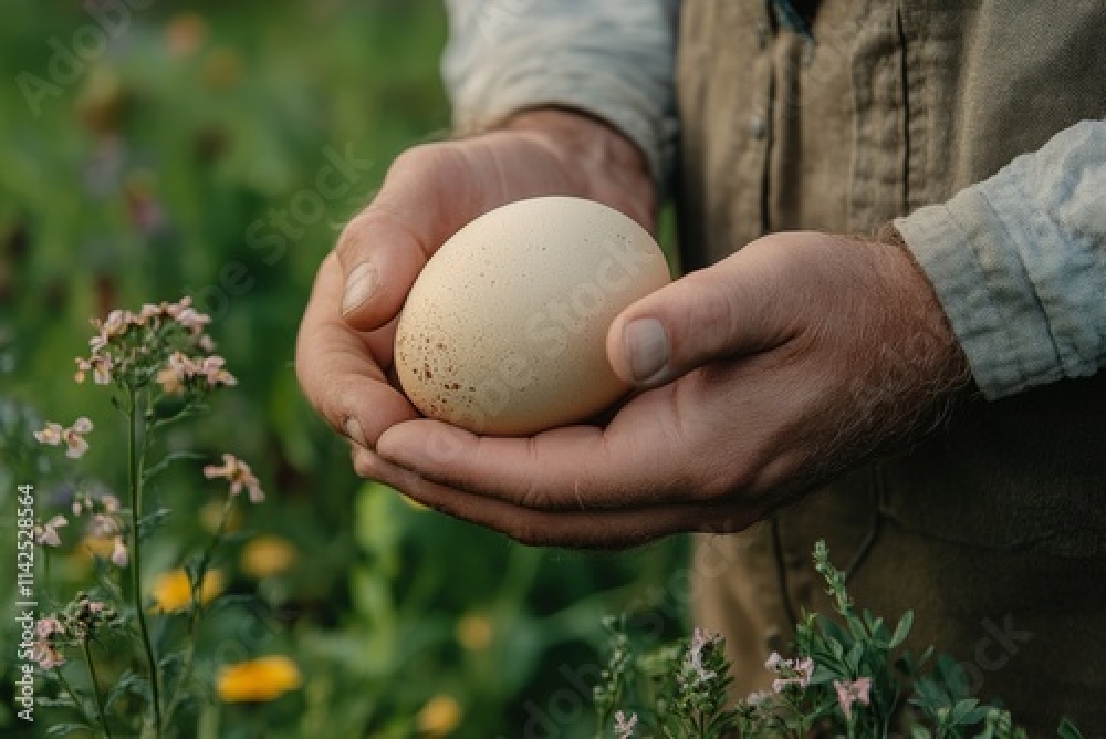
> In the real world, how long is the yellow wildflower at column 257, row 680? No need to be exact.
Roughly 0.03 m.
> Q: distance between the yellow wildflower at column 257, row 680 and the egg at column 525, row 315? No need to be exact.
Roughly 0.22 m.
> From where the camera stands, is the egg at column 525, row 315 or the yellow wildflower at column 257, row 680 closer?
The egg.
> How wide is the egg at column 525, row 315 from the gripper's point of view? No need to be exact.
Roughly 0.07 m.
